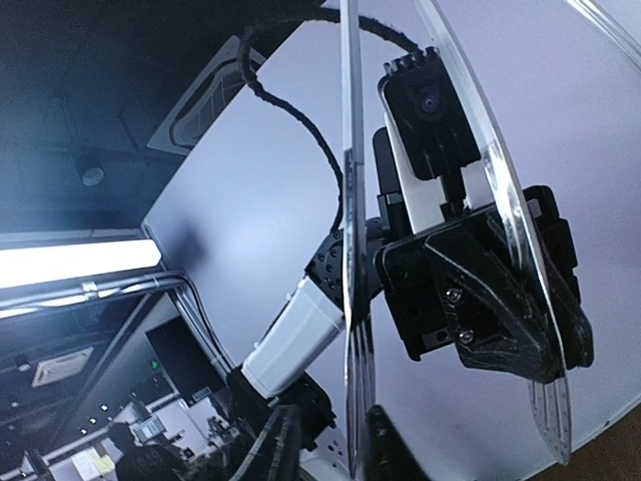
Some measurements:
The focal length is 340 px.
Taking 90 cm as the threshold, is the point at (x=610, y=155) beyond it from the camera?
No.
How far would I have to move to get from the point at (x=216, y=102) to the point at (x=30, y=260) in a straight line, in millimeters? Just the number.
2008
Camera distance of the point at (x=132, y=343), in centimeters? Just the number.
401.3
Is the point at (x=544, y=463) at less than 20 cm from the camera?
No.
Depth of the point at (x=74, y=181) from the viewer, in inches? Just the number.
80.6
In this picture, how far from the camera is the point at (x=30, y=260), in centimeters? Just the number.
39.2
